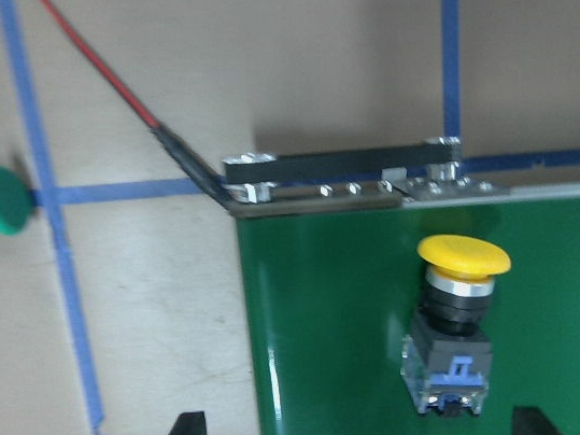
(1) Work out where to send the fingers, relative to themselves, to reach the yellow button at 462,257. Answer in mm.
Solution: Should be 52 mm to the right, 42 mm up and 69 mm forward.
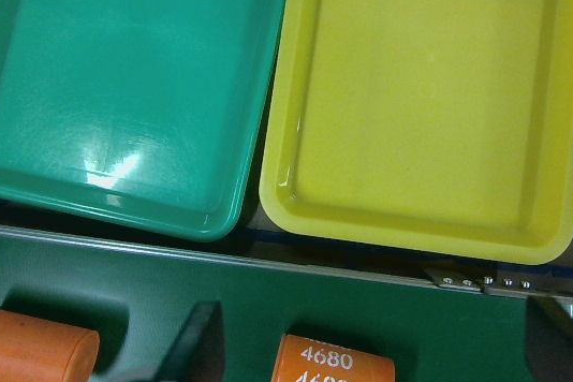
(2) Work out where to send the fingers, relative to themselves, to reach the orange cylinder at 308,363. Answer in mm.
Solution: Should be 30 mm to the left, 123 mm down and 172 mm forward.
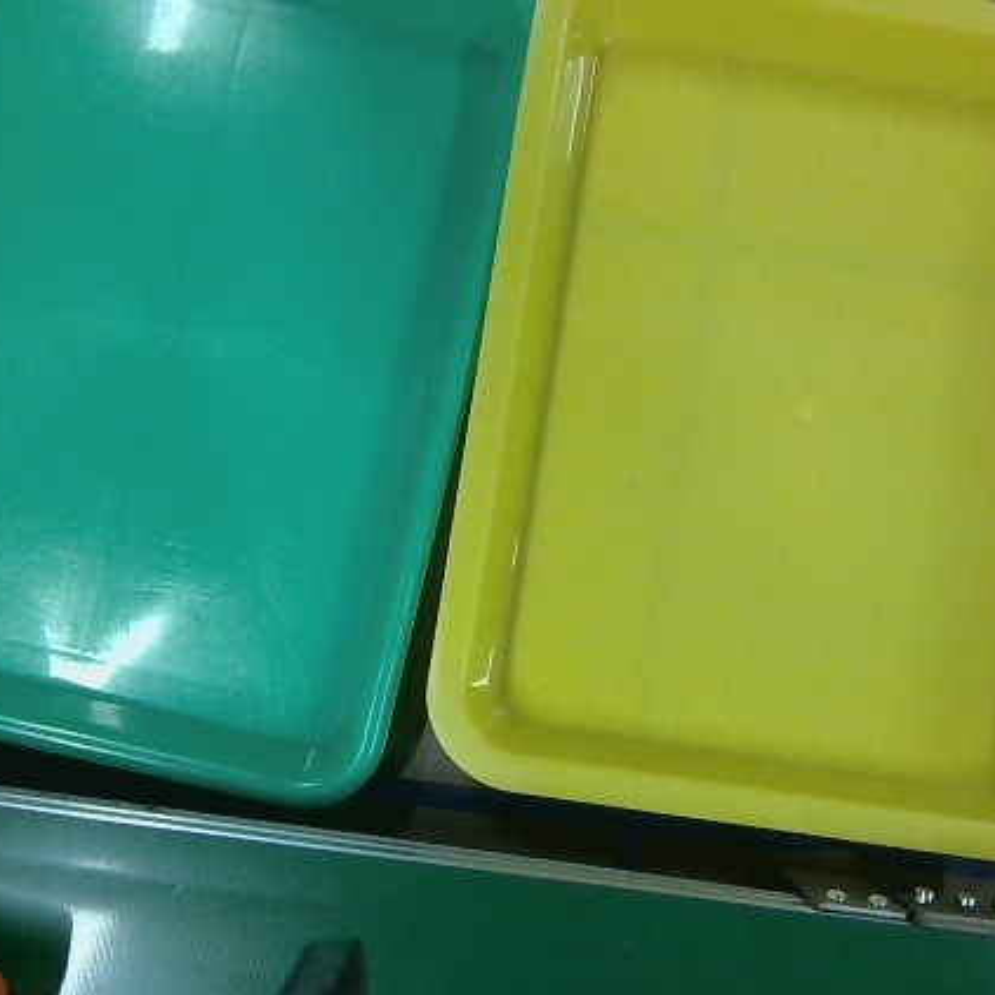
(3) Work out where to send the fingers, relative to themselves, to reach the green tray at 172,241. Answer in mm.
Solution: Should be 189 mm to the left, 156 mm up and 300 mm forward.
